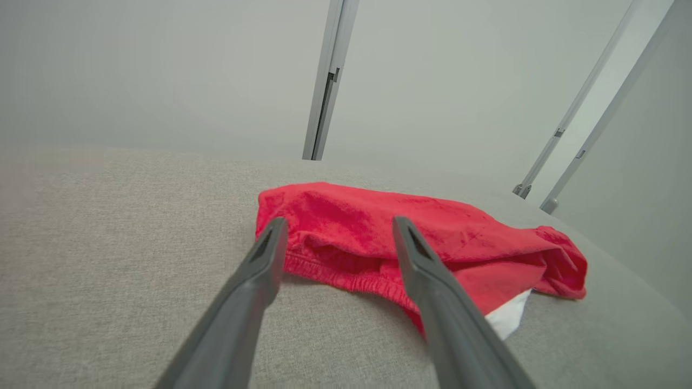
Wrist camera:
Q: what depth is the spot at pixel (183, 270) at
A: 189 mm
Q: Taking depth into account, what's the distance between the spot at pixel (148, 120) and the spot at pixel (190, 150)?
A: 89 mm
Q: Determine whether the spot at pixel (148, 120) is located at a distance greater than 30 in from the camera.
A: no
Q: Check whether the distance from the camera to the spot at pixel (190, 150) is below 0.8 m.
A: yes
